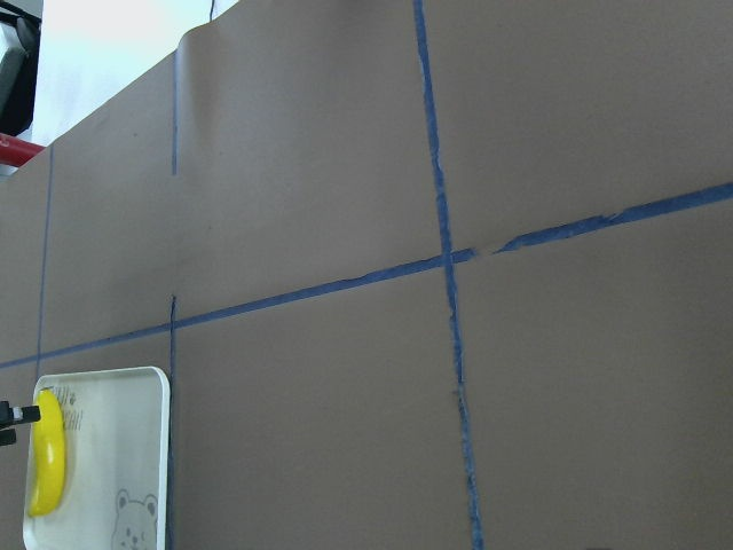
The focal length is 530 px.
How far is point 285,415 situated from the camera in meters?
0.535

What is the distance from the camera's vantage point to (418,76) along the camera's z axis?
49.1 centimetres

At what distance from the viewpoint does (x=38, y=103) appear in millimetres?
1335

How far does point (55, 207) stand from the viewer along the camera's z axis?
0.951 meters

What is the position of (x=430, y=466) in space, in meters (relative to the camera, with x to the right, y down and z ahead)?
(0.050, 0.157, 0.428)

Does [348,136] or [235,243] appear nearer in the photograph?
[348,136]

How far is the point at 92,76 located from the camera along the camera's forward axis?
3.735ft

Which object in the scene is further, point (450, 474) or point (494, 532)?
point (450, 474)

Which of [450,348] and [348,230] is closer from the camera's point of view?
[450,348]

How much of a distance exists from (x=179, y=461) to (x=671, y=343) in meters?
0.542

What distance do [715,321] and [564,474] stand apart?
141 mm

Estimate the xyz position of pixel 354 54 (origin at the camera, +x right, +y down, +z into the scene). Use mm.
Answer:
(-14, -225, 546)

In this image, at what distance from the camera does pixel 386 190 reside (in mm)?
495

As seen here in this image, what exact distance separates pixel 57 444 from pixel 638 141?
0.848 metres

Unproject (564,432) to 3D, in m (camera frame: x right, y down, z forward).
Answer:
(0.137, 0.111, 0.370)

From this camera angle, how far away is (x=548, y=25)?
419mm

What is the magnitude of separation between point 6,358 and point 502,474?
3.245ft

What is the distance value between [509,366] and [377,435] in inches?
5.42

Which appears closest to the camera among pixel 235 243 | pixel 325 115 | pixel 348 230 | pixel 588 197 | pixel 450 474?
pixel 588 197

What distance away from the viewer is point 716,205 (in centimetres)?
33.3

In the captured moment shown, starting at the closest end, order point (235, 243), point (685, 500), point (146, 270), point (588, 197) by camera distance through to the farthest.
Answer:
point (685, 500), point (588, 197), point (235, 243), point (146, 270)

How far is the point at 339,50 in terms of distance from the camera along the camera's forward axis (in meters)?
0.559

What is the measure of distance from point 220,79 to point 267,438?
45.4cm
